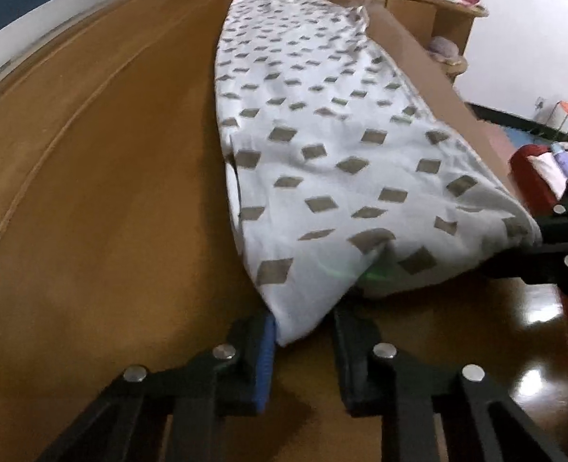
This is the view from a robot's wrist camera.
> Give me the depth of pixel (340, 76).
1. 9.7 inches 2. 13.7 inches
1
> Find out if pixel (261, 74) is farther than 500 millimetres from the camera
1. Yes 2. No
2
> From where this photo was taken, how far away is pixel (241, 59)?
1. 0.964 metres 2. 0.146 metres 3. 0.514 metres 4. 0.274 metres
4
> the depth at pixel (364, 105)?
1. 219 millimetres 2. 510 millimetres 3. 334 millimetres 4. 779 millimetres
1
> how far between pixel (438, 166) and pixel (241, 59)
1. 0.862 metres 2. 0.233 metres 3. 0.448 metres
2
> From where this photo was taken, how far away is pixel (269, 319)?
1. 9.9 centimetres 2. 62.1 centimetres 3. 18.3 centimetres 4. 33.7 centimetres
1
